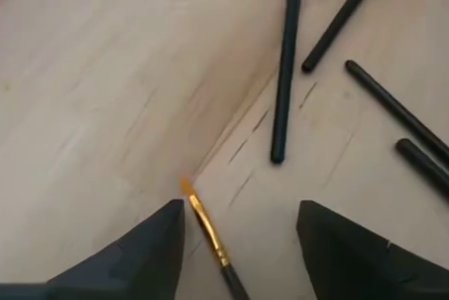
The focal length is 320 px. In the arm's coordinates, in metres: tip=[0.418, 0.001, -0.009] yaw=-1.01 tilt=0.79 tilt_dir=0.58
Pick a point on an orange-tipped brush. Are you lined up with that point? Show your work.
Orange-tipped brush: pixel (217, 243)
Going straight down, the gripper lands at: (247, 235)
Gap right in the picture ≈ -0.009 m
Gap up in the picture ≈ -0.004 m
Picture right, in the arm's axes = (cos(yaw), sin(yaw)) = (cos(-1.01), sin(-1.01)) = (0.532, -0.847)
Picture up, in the arm's axes = (-sin(yaw), cos(yaw)) = (0.847, 0.532)
Move = gap right × picture right + gap up × picture up = -0.009 × (0.532, -0.847) + (-0.004) × (0.847, 0.532) = (-0.008, 0.005) m
New position = tip + move = (0.418, 0.001) + (-0.008, 0.005) = (0.410, 0.006) m
Length of the move = √((-0.008)² + 0.005²) = 0.009 m
Lined up (within 0.02 m)? 0.009 < 0.02, so yes
